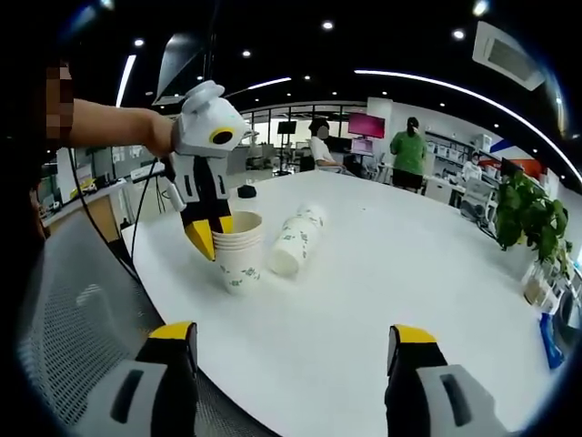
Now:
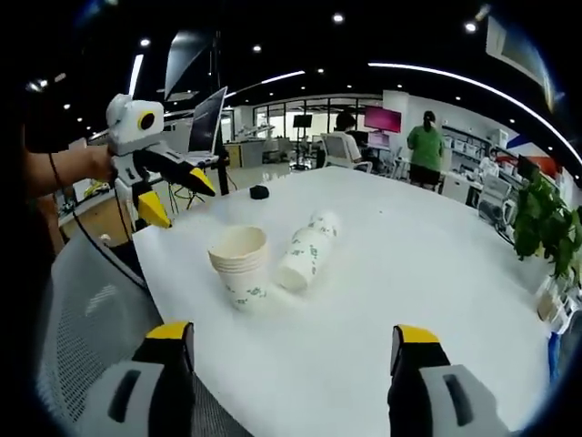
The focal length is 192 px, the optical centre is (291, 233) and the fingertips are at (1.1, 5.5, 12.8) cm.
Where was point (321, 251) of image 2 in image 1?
[310, 238]
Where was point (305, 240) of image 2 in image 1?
[295, 227]
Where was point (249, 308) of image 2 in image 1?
[243, 290]
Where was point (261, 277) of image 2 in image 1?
[256, 257]
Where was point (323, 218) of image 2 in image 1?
[310, 209]
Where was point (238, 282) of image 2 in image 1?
[234, 261]
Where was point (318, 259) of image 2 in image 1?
[308, 244]
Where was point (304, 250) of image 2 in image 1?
[295, 236]
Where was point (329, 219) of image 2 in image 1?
[316, 211]
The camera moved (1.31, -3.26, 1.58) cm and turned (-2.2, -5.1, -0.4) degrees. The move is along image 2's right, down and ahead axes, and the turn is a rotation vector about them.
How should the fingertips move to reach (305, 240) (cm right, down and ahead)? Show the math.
Same point in image 1: (295, 227)
Lens distortion: small
Without the rotation = (295, 227) rotated by (2.2, 5.1, 0.4) degrees = (312, 220)
Disparity in y = 220 - 240 = -20 px
Pixels from centre = 220 - 233 = -13 px
Depth = (focal length × move down - pixels from centre × move ahead) / disparity = (192 × (-3.26) - (-13) × 1.58) / (-20) = (-625.92 - (-20.54)) / (-20) = -605.38 / (-20) = 30.3 cm
Right of the camera = (x - centre x) × depth / focal length = (305 - 291) × 30.3 / 192 = 2.2 cm
Down from the camera = (y - centre y) × depth / focal length = (240 - 233) × 30.3 / 192 = 1.1 cm
Offset = (right, down, depth) - fingertips = (2.2, 1.1, 30.3) - (1.1, 5.5, 12.8) = (1.1, -4.4, 17.5) cm
Between the fingers? no
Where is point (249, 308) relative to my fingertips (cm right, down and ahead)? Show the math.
Same point in image 1: (243, 290)
Lens distortion: small
Without the rotation = (243, 290) rotated by (2.2, 5.1, 0.4) degrees = (261, 281)
Disparity in y = 281 - 308 = -27 px
Pixels from centre = 281 - 233 = 48 px
Depth = (focal length × move down - pixels from centre × move ahead) / disparity = (192 × (-3.26) - 48 × 1.58) / (-27) = (-625.92 - 75.84) / (-27) = -701.76 / (-27) = 26.0 cm
Right of the camera ≈ -6.1 cm
Down from the camera ≈ 10.8 cm
Offset = (right, down, depth) - fingertips = (-6.1, 10.8, 26.0) - (1.1, 5.5, 12.8) = (-7.2, 5.3, 13.2) cm
Between the fingers? no
